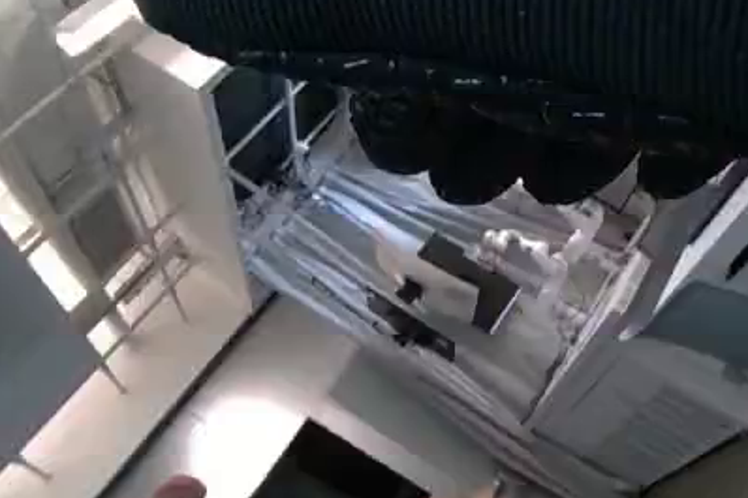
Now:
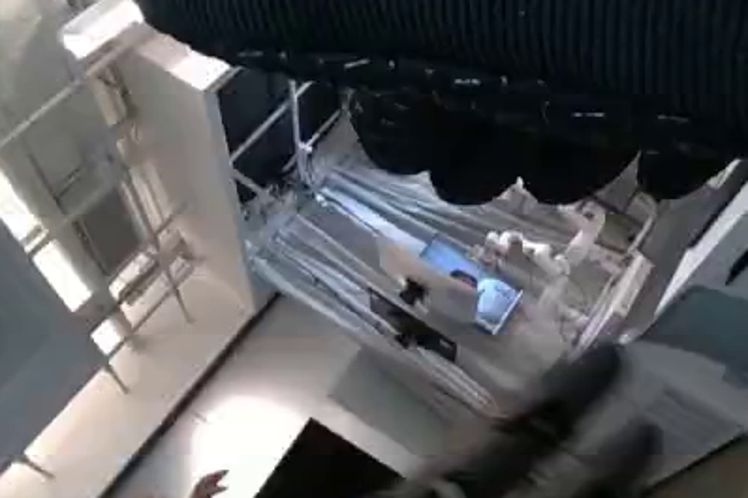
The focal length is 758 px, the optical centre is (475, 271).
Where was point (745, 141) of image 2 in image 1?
on the gripper
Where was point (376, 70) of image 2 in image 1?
on the gripper
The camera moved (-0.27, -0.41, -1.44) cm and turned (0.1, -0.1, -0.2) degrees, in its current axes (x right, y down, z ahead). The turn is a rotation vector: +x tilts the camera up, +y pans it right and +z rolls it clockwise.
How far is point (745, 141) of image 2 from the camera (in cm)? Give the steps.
Same point in image 1: it moves with the camera, so can't triangulate
Estimated depth ~ 8.6 cm
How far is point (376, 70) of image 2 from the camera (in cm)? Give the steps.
Same point in image 1: it moves with the camera, so can't triangulate
Estimated depth ~ 9.6 cm
